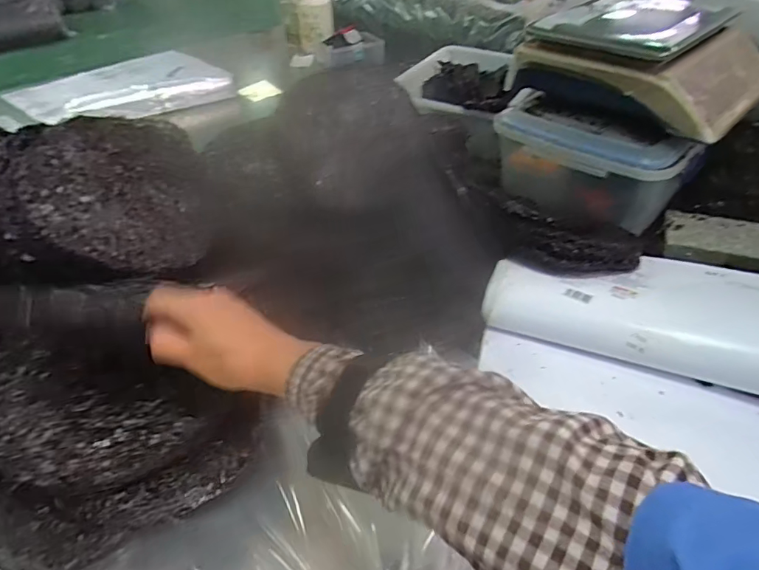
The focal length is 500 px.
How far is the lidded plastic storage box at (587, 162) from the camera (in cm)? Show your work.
Endpoints: (493, 118), (685, 180)
Real size ≈ 33.2 cm
Size in pixels = √((685 − 493)² + (180 − 118)²) = 202 px
Distance = focal length × real size / size in pixels = 500 × 33.2 / 202 = 82.2 cm
